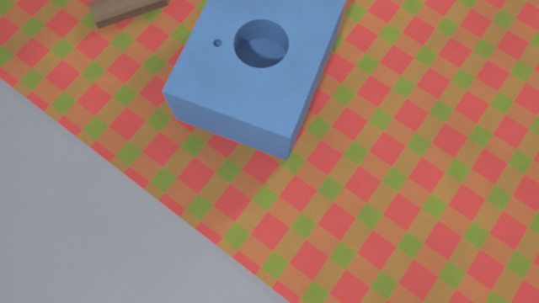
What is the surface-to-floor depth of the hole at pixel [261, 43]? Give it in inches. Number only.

1.0

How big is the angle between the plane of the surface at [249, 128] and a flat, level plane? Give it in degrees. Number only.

90

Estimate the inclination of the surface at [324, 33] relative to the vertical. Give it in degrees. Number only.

90

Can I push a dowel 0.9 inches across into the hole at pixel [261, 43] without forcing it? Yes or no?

Yes

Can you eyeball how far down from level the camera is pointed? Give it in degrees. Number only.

72

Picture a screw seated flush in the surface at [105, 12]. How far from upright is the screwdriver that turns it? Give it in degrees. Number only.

0

